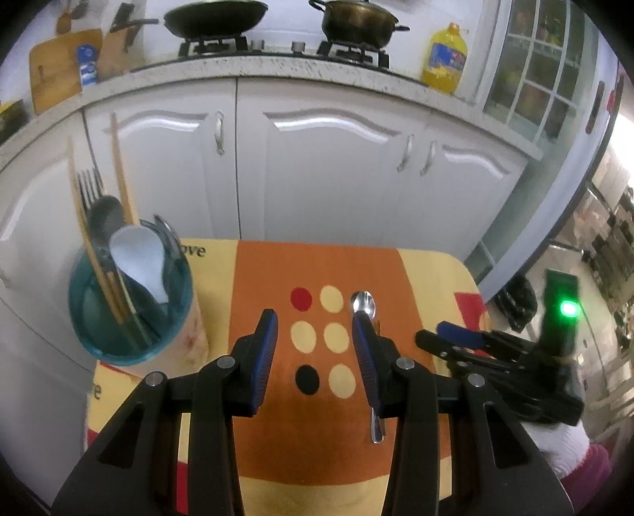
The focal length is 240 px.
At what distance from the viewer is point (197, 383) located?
0.066m

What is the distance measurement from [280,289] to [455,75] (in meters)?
1.073

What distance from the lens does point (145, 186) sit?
1.819ft

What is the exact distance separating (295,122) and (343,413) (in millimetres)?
544

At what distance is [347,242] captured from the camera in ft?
2.556

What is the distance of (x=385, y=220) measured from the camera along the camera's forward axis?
2.360ft

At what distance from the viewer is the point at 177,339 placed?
0.502 feet

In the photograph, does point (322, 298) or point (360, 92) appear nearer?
point (322, 298)

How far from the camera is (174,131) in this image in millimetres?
453

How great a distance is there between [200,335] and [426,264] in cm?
36.7

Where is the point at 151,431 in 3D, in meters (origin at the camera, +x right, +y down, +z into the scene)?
(-0.045, 0.048, 0.044)

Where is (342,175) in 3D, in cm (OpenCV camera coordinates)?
(7.4, -21.6, 59.4)

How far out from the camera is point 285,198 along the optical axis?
641mm

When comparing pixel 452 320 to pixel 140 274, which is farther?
pixel 452 320

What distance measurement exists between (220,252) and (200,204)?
364 millimetres

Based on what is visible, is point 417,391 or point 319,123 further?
point 319,123

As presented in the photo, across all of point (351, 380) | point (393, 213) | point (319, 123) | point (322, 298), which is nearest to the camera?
point (351, 380)

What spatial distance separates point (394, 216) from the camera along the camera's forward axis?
707 mm

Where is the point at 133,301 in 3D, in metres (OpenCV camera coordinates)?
(-0.169, 0.038, 0.182)

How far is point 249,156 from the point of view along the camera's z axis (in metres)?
0.538

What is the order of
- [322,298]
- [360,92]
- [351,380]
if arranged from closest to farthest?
[351,380], [322,298], [360,92]

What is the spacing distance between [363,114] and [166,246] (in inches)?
19.36

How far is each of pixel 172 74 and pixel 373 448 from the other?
2.294 feet
